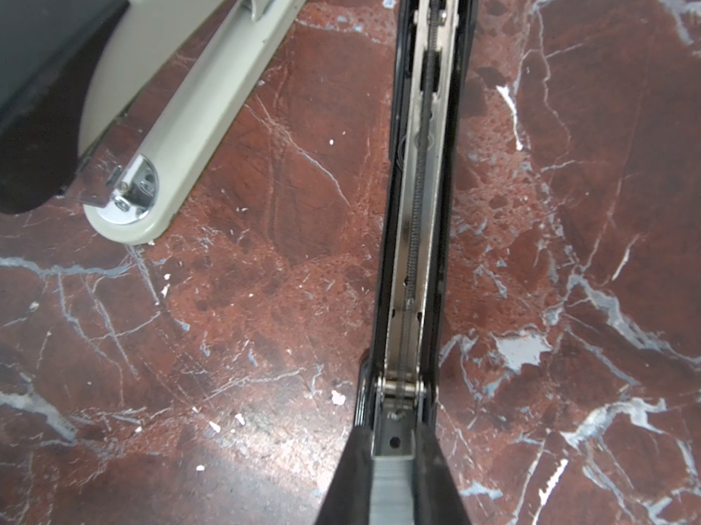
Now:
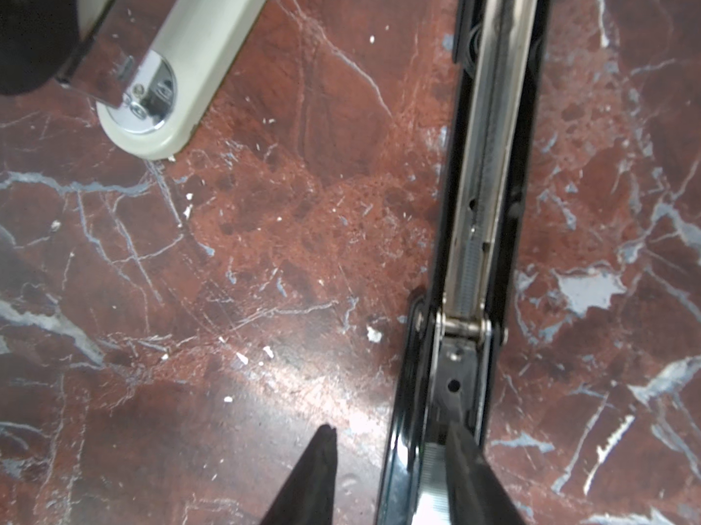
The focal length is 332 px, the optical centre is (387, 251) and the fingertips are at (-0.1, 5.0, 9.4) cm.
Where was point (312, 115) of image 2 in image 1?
[280, 204]
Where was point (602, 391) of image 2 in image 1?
[539, 438]
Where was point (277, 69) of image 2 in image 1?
[250, 165]
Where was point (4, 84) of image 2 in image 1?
[10, 208]
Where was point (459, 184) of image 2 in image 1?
[394, 262]
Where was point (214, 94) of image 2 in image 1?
[192, 187]
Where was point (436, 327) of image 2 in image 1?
[377, 390]
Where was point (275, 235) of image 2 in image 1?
[247, 310]
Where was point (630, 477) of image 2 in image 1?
[568, 516]
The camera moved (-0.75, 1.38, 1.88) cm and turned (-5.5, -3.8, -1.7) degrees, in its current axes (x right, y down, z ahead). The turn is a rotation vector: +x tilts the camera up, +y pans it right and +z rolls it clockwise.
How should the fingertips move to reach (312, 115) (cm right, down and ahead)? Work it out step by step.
Match in image 1: (280, 204)
Lens distortion: small, but non-square pixels can throw off triangulation
Depth ≈ 12.3 cm
Right of the camera ≈ -2.8 cm
Down from the camera ≈ -4.7 cm
From the fingertips = (right, down, depth) − fingertips = (-2.8, -4.7, 12.3) − (-0.1, 5.0, 9.4) = (-2.7, -9.7, 2.9) cm
Is that point where the fingertips would close? no
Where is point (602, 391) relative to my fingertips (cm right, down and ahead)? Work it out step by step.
Match in image 1: (539, 438)
Lens distortion: small
With the camera's turn undone = (539, 438) rotated by (5.5, 3.8, 1.7) degrees = (553, 408)
Parallax in x = 553 − 602 = -49 px
Pixels from centre = 553 − 387 = 166 px
Depth = (focal length × move right − pixels from centre × move ahead) / parallax = (332 × (-0.75) − 166 × 1.88) / (-49) = (-249 − 312.08) / (-49) = -561.08 / (-49) = 11.5 cm
Right of the camera ≈ 7.5 cm
Down from the camera ≈ 4.5 cm
From the fingertips = (right, down, depth) − fingertips = (7.5, 4.5, 11.5) − (-0.1, 5.0, 9.4) = (7.6, -0.5, 2.1) cm
Is that point where the fingertips would close? no
